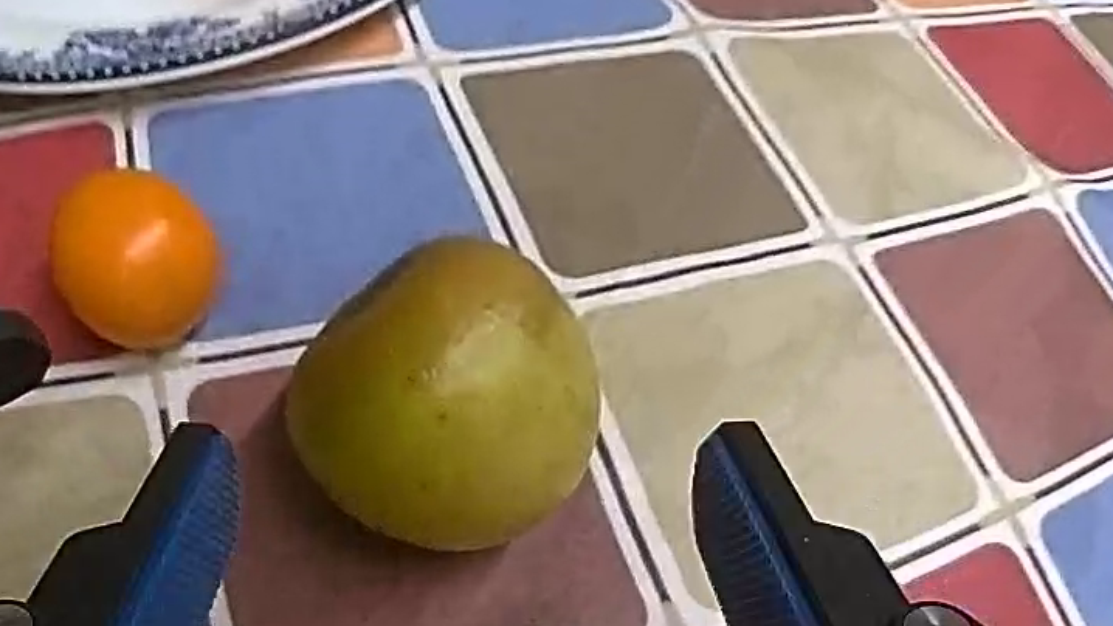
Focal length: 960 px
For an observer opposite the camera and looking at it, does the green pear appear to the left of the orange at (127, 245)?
yes
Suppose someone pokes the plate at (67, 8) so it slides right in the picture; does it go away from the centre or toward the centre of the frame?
toward the centre
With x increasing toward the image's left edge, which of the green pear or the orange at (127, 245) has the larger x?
the orange
